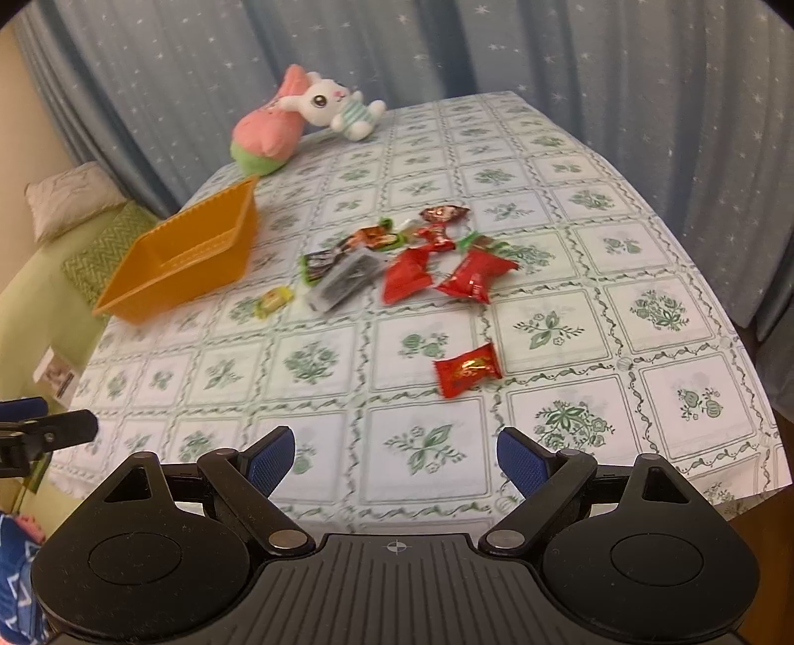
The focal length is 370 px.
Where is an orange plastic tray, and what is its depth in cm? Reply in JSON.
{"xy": [166, 258], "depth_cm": 56.0}
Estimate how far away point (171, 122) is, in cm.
99.3
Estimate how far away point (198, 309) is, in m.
0.430
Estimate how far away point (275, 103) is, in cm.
61.1
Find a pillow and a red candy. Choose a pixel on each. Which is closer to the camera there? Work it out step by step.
Pillow: pixel (89, 269), depth ~ 99.7 cm
Red candy: pixel (459, 372), depth ~ 25.5 cm
Depths: 25.5 < 99.7
Closer to the camera: red candy
